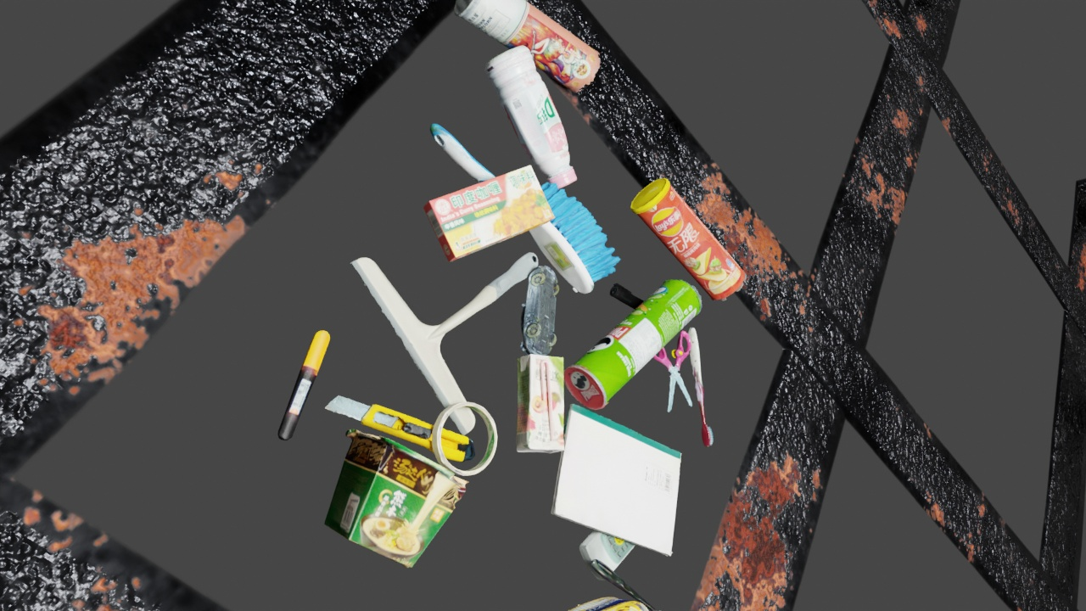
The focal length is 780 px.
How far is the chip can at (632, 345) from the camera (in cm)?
109.3
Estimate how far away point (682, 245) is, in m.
1.194
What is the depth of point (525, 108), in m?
1.050
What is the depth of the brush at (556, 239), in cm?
105.6
